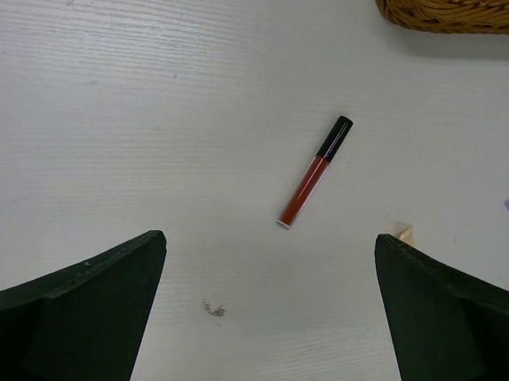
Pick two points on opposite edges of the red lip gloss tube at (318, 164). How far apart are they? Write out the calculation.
Actual size ≈ 10.3 cm
Edge pixels: (282, 226), (347, 118)
Size in pixels = √((347 − 282)² + (226 − 118)²) = 126 px
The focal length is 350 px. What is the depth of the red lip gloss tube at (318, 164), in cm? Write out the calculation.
Depth = focal length × actual size / size in pixels = 350 × 10.3 / 126 = 28.6 cm
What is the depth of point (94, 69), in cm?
24.6
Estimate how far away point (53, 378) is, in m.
0.078
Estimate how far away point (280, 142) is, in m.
0.284
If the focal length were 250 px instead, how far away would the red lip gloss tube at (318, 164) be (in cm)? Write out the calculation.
Depth = focal length × actual size / size in pixels = 250 × 10.3 / 126 = 20.4 cm
